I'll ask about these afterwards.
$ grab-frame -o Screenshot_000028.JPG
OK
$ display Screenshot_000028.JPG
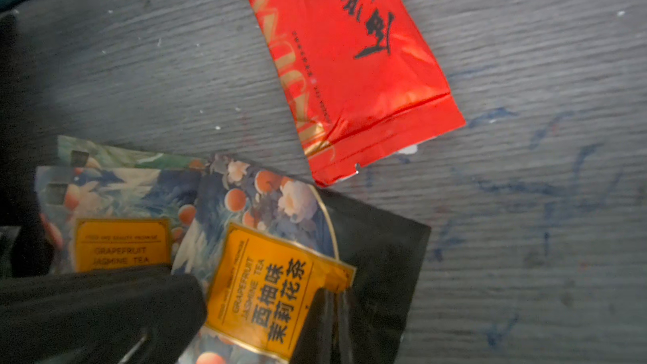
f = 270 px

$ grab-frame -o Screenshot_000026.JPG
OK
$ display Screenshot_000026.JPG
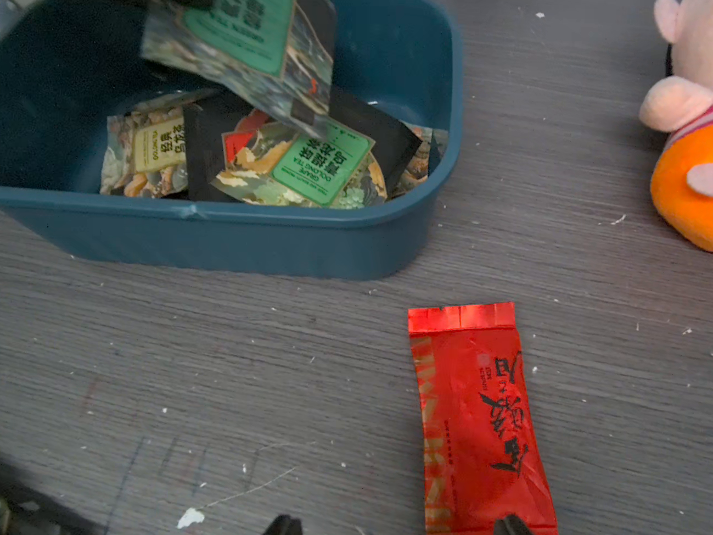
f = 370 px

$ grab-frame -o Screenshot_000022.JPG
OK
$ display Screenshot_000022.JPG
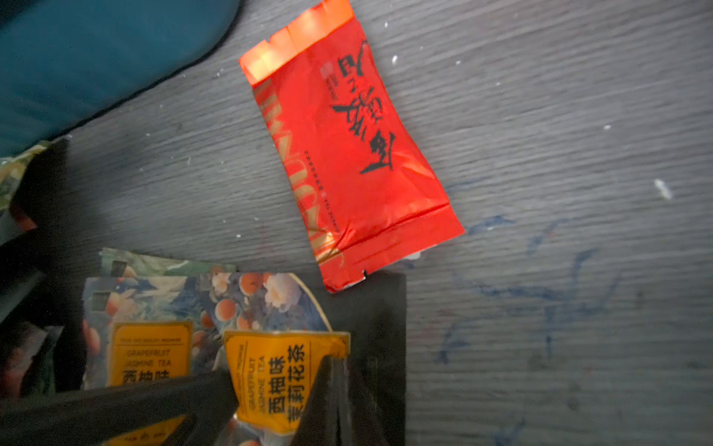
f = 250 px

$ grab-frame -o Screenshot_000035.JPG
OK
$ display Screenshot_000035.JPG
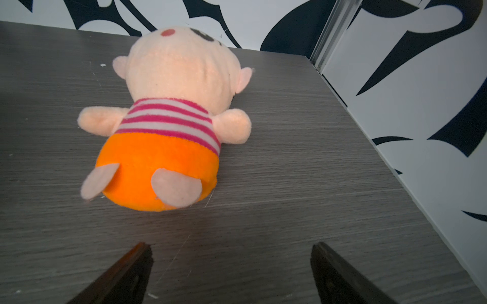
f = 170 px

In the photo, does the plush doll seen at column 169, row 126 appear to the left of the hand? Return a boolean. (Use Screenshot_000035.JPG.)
true
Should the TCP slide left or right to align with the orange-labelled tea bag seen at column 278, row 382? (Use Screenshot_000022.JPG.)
left
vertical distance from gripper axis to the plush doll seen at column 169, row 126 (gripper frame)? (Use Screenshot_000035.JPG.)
up by 1.9 inches
